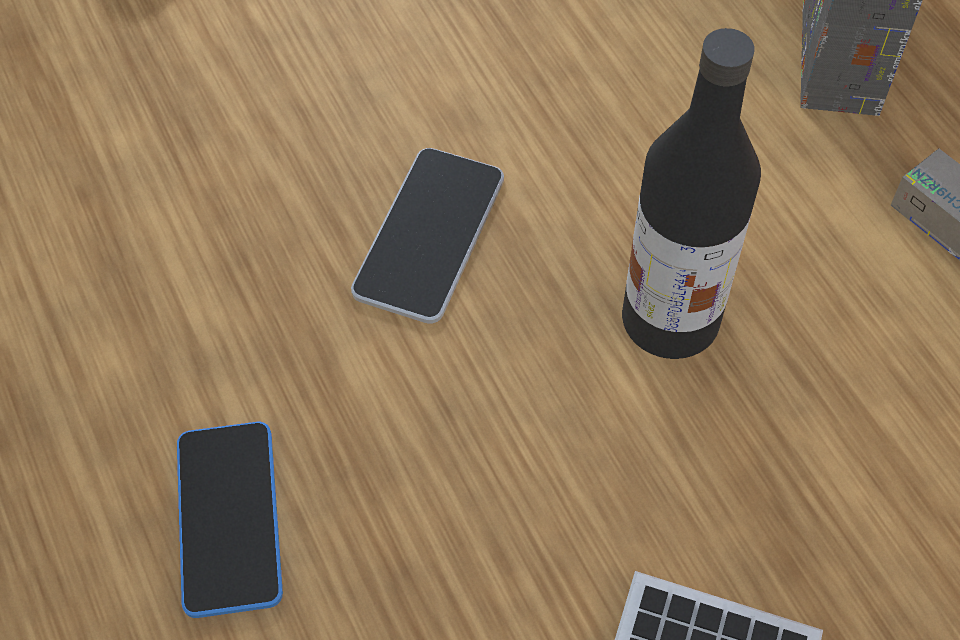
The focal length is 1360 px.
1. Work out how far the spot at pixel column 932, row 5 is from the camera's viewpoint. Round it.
121 cm
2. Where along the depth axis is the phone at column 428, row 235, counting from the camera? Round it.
108 cm
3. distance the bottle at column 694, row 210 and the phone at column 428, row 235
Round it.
28 cm
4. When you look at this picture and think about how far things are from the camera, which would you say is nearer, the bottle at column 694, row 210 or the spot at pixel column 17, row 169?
The bottle at column 694, row 210
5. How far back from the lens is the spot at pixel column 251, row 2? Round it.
122 cm
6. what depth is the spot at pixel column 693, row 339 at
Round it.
101 cm
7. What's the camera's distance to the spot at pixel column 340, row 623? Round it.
92 cm
